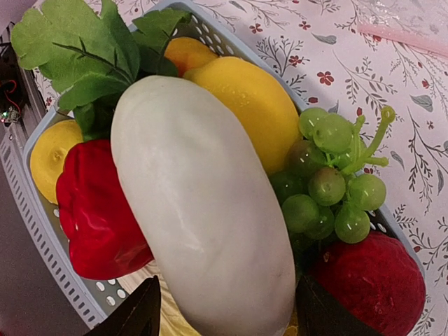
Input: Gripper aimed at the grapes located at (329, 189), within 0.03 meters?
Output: no
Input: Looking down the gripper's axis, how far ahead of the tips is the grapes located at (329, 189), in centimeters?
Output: Roughly 2 centimeters ahead of the tips.
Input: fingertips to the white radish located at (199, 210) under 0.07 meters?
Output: yes
